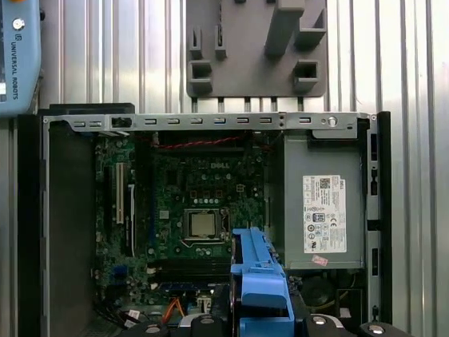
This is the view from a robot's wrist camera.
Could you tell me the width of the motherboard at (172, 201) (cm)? around 24.2 centimeters
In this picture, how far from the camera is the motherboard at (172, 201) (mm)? around 456 millimeters
